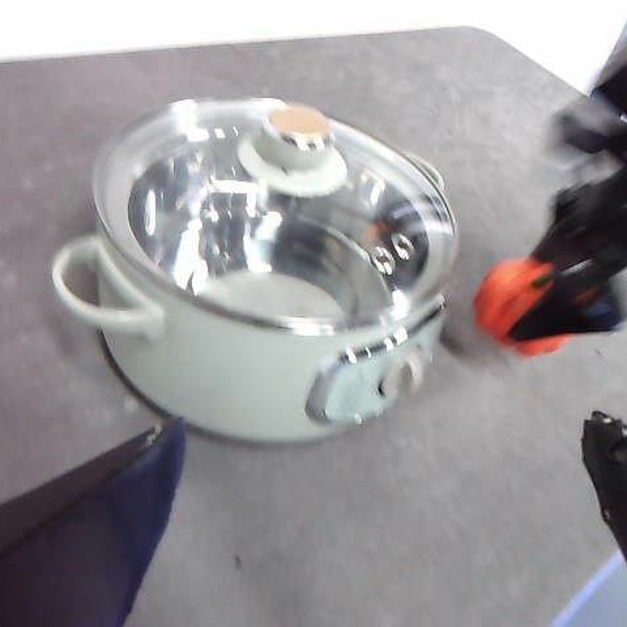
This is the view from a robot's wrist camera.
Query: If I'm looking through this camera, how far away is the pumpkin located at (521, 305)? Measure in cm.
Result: 46.2 cm.
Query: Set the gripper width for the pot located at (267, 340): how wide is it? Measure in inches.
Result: That'd be about 9.2 in.
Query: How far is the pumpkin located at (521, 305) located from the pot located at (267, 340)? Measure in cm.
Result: The distance is about 21.6 cm.
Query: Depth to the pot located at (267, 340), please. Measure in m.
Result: Around 0.334 m.
